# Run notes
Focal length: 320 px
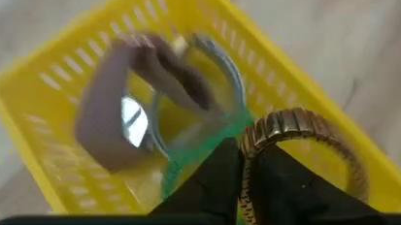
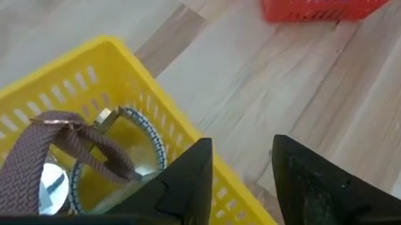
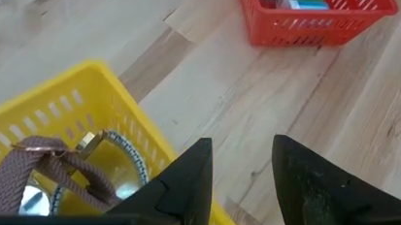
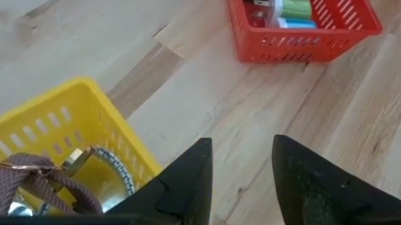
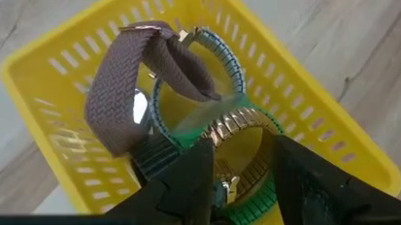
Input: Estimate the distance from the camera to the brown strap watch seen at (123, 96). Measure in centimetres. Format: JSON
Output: {"result_cm": 13.0}
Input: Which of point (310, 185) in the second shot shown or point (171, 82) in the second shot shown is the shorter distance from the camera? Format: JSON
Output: {"result": "point (310, 185) in the second shot shown"}
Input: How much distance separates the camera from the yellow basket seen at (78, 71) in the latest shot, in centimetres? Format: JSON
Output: {"result_cm": 17.7}
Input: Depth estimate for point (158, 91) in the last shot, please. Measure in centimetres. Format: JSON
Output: {"result_cm": 17.4}
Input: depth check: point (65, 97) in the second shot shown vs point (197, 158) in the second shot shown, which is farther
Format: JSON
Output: {"result": "point (65, 97) in the second shot shown"}
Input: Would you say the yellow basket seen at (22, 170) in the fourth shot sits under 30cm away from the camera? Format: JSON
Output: {"result": true}
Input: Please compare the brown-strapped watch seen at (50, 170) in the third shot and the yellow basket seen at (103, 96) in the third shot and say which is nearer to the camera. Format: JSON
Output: {"result": "brown-strapped watch"}
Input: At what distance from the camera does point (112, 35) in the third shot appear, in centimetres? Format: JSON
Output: {"result_cm": 25.7}
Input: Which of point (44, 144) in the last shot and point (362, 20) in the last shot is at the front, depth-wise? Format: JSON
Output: {"result": "point (44, 144) in the last shot"}
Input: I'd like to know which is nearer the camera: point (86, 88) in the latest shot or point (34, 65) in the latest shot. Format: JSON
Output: {"result": "point (34, 65) in the latest shot"}
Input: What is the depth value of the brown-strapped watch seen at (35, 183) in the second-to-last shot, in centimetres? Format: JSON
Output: {"result_cm": 14.1}
